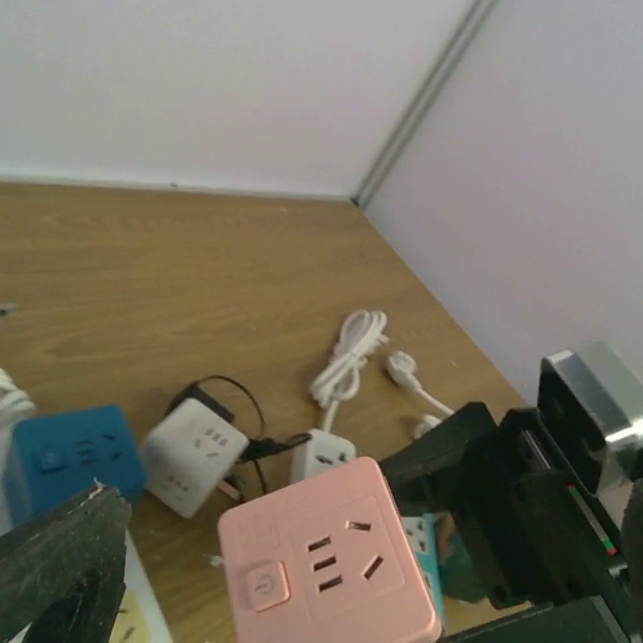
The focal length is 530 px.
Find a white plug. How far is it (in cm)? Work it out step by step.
Position in the image: (193, 448)
Opposite edges: (155, 494), (218, 416)
Apparent size = sqrt((218 - 155)^2 + (494 - 416)^2) = 100 px
True size ≈ 7.0 cm
Depth = focal length * true size / apparent size = 530 * 7.0 / 100 = 37.1 cm
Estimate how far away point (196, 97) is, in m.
0.63
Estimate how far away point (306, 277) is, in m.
0.69
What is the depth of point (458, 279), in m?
0.88
